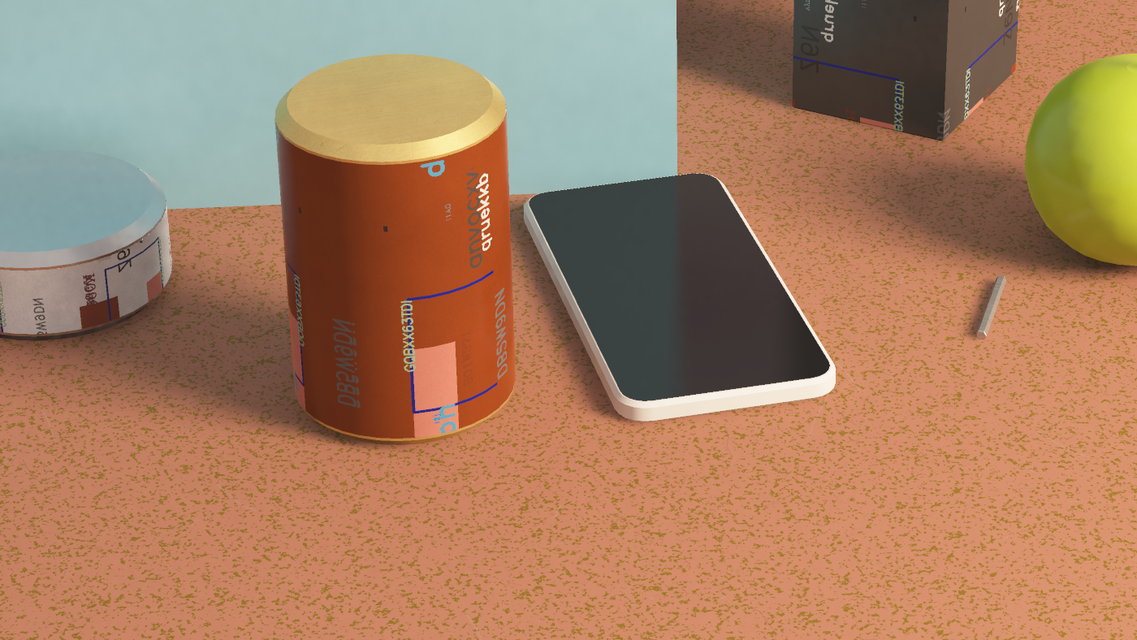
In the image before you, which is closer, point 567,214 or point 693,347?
point 693,347

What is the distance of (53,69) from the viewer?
1.174 metres

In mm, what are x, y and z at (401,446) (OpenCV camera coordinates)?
(-55, 41, 1056)

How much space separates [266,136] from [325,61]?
0.124 ft

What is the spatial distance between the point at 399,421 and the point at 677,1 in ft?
1.203

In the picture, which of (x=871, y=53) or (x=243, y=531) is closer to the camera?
(x=243, y=531)

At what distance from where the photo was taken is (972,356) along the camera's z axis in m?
1.099

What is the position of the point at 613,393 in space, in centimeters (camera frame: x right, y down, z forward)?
(1.5, 2.4, 107.0)

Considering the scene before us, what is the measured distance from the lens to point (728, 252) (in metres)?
1.149

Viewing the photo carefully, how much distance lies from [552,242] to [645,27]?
0.289 feet

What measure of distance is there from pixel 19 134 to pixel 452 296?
9.22 inches

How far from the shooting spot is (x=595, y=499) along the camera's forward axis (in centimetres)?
102.7

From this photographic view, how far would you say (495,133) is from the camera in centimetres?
102.0

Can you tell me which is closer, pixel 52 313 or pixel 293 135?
pixel 293 135

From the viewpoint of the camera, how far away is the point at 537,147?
120.0 centimetres

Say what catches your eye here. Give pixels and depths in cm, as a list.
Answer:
- can [397,247]: 101.6 cm
- phone [676,298]: 112.1 cm

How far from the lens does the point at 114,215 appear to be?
112.6 centimetres

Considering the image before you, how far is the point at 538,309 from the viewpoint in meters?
1.133
